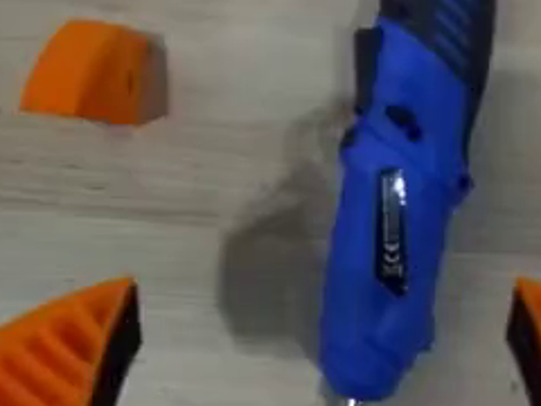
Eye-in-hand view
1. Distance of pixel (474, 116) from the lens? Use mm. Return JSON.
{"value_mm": 335}
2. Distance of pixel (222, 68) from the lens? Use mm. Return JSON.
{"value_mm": 369}
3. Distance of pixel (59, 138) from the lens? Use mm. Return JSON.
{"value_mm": 376}
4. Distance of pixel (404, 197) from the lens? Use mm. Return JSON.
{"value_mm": 322}
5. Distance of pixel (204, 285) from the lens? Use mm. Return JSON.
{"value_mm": 375}
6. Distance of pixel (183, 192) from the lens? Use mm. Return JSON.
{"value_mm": 373}
